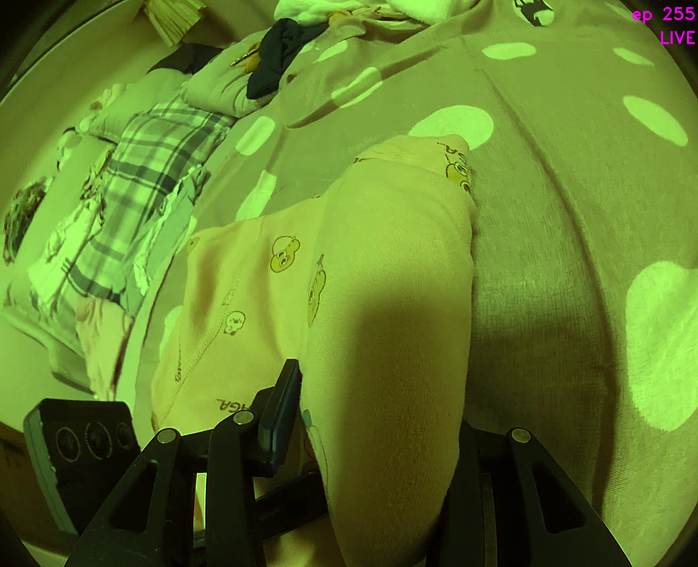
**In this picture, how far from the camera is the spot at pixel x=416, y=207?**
approx. 9.0 centimetres

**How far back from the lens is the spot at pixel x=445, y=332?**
approx. 7.3 centimetres

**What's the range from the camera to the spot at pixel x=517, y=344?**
approx. 7.8 centimetres

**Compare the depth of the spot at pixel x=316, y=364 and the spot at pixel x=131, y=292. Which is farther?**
the spot at pixel x=131, y=292

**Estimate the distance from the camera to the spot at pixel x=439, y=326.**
approx. 7.3 centimetres

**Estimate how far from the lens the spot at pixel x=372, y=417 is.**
approx. 6.3 centimetres

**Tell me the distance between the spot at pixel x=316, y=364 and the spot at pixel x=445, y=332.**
approx. 3.9 centimetres

